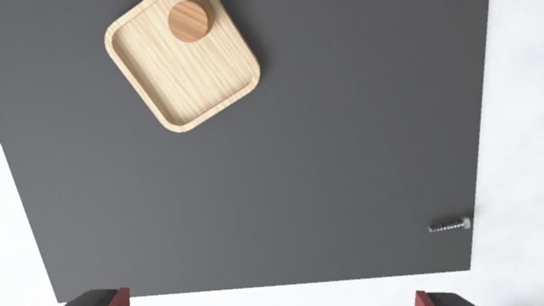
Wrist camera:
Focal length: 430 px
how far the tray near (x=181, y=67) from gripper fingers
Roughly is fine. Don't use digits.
twenty-nine centimetres
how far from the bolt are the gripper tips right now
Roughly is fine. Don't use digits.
thirty-five centimetres
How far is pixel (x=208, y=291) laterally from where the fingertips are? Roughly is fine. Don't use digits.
left: seven centimetres
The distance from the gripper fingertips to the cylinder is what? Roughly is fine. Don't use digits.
twenty-six centimetres
